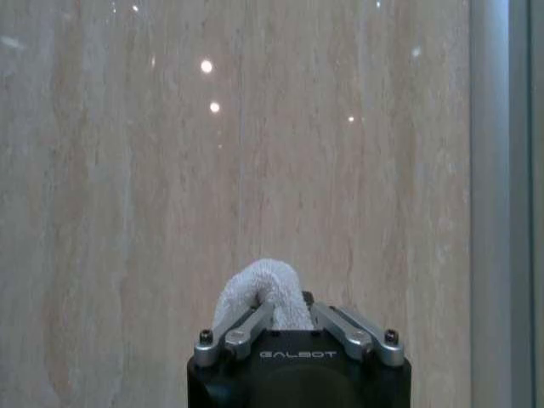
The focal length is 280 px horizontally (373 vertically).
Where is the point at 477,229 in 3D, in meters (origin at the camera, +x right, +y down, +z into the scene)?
(0.201, 0.014, 0.273)

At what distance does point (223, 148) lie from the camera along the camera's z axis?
0.810 feet

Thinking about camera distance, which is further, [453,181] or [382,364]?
[453,181]

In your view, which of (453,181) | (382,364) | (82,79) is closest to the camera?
(382,364)

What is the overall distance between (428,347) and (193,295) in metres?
0.227

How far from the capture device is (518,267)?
24.4 centimetres

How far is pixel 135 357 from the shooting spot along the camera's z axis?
0.231m

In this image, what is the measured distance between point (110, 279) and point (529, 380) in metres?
0.361

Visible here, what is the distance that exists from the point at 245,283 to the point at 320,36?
0.194m

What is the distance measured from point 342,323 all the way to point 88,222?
212 mm

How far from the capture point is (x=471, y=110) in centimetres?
28.3

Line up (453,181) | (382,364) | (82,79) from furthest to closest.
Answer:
(453,181) → (82,79) → (382,364)

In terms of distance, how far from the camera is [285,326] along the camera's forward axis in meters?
0.159

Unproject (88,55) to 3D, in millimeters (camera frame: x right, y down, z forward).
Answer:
(-159, -99, 234)

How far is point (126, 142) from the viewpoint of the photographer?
23.6 centimetres

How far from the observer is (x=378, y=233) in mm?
265

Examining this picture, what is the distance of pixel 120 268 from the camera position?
9.13 inches

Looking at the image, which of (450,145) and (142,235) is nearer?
(142,235)

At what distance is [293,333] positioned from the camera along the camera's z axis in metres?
0.145

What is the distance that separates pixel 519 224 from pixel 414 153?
0.100 m

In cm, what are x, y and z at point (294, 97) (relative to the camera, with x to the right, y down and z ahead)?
(1.8, -7.9, 25.8)

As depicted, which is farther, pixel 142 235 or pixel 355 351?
pixel 142 235

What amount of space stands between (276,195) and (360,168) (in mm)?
84
